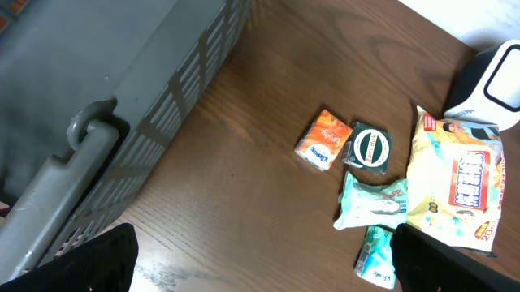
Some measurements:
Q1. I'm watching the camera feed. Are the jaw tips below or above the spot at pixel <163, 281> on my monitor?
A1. above

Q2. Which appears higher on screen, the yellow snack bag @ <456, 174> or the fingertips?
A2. the yellow snack bag @ <456, 174>

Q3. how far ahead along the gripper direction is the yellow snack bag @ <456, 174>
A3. 9.9 inches

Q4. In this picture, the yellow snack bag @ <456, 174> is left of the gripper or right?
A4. right

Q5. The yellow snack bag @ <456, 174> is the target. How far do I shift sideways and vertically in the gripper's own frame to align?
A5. right by 11.0 inches; down by 5.1 inches

